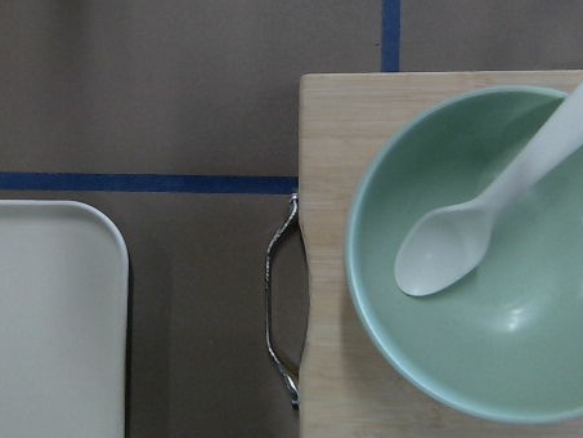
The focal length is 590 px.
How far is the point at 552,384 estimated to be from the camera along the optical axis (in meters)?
0.255

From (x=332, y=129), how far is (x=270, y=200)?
2.11 inches

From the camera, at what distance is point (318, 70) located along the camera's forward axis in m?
0.334

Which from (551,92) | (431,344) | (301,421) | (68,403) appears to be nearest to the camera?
(551,92)

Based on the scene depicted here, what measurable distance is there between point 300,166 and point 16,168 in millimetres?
167

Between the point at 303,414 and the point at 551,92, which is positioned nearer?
the point at 551,92

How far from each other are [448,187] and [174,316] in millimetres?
167

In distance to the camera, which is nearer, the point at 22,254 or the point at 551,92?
the point at 551,92

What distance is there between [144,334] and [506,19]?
0.268 m

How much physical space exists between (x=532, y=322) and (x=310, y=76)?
0.165 m

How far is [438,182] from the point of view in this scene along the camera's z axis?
0.289m

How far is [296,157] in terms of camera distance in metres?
0.335

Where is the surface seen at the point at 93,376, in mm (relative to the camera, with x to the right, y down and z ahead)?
(-112, 89, 338)

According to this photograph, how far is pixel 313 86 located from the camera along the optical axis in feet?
1.040

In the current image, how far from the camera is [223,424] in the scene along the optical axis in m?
0.335

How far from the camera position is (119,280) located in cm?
33.7

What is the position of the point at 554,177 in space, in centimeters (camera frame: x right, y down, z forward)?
(12.1, -1.9, 27.5)

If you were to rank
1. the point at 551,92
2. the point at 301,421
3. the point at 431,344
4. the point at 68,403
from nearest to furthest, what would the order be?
the point at 551,92, the point at 431,344, the point at 301,421, the point at 68,403

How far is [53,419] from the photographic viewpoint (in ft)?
1.110

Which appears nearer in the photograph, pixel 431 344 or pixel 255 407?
pixel 431 344

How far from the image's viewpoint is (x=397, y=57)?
1.086 ft

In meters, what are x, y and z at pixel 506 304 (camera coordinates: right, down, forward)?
(0.103, 0.041, 0.290)

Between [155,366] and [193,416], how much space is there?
0.116 ft
